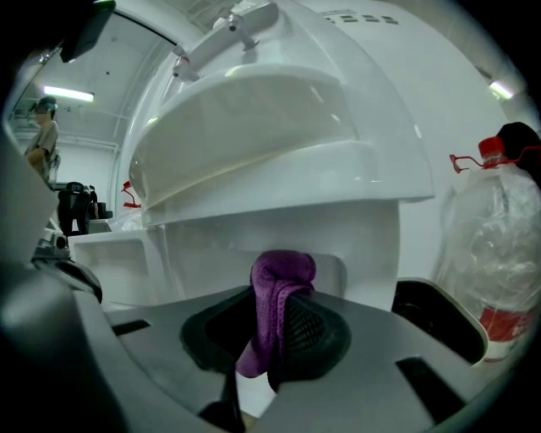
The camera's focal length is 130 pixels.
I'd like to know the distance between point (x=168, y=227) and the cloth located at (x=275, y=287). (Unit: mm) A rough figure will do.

187 mm.

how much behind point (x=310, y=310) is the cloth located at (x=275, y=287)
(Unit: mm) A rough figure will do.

26 mm.

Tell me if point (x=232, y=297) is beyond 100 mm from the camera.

No.

